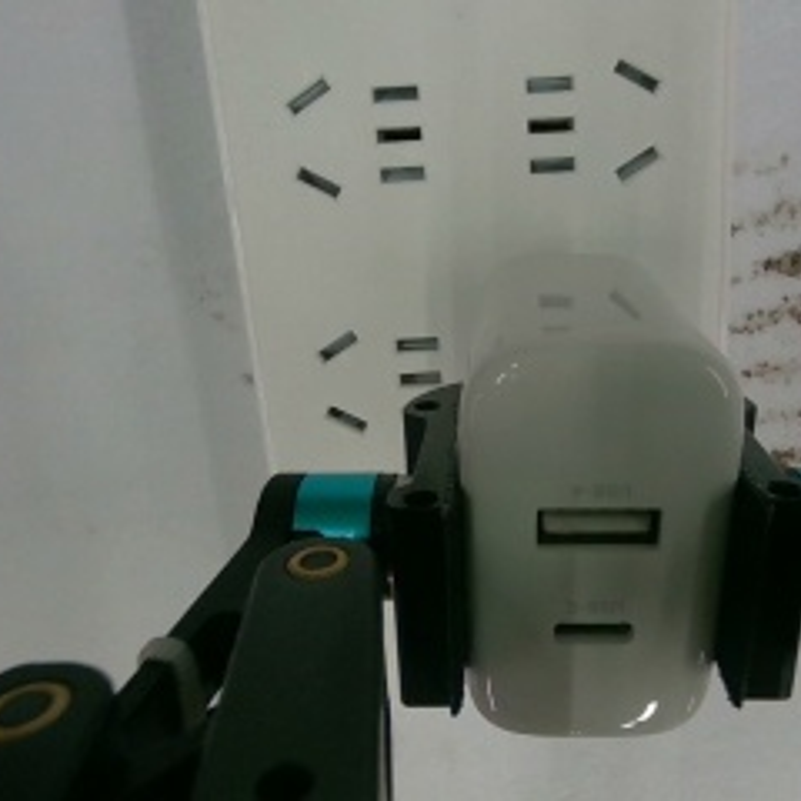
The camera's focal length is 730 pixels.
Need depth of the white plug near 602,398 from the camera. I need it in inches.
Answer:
About 3.1 in
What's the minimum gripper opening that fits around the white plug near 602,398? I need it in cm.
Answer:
About 3.0 cm
